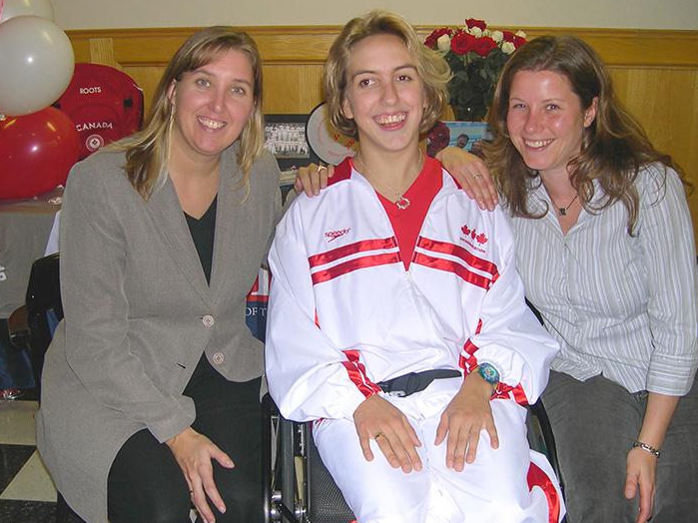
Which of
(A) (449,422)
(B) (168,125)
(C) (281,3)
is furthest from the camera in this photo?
(C) (281,3)

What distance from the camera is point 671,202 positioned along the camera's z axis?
1622mm

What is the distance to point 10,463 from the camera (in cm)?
246

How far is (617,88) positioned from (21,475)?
335 cm

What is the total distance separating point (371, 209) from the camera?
5.61 ft

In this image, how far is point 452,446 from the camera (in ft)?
4.76

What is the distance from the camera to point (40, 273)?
180cm

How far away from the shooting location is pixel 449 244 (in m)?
1.67

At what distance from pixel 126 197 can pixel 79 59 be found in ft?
7.73

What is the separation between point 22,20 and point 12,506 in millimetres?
1812

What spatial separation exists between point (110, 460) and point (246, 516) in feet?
1.08

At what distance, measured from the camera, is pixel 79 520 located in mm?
2156

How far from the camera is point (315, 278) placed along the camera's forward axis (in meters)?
1.66

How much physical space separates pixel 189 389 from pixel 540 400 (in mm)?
872

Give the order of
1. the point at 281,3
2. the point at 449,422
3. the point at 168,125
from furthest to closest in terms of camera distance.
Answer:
the point at 281,3 > the point at 168,125 > the point at 449,422

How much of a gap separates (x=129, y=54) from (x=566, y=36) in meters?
2.60

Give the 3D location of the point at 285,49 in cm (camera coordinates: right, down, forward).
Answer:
(-33, -110, 360)

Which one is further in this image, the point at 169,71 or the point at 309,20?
the point at 309,20

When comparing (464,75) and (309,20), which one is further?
(309,20)

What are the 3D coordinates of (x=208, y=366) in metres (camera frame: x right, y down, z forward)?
(-0.37, 0.28, 1.83)

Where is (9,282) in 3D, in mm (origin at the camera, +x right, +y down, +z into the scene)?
(-1361, 86, 2782)

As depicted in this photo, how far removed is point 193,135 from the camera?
1.72 m

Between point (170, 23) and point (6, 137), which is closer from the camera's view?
point (6, 137)
